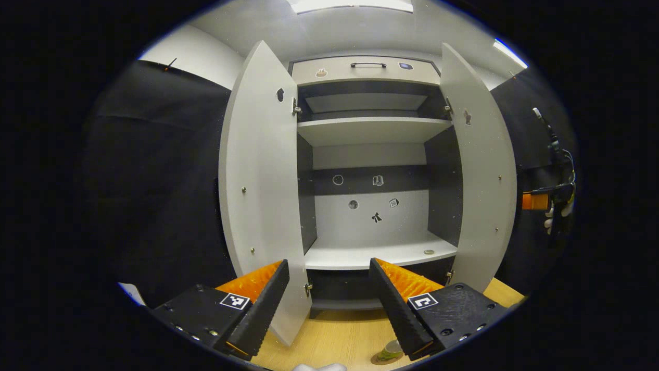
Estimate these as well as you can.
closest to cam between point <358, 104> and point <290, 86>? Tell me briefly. That's point <290, 86>.
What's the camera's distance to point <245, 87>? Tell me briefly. Looks like 188 mm.
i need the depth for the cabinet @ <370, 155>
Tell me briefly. I'd estimate 641 mm.
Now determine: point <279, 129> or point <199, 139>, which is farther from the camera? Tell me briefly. Point <199, 139> is further away.
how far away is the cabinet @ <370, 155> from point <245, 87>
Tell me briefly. roughly 539 mm
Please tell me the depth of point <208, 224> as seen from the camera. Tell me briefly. Its depth is about 704 mm.
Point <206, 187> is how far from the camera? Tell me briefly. Point <206, 187> sits about 721 mm away.
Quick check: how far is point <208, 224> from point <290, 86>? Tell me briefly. ~841 mm
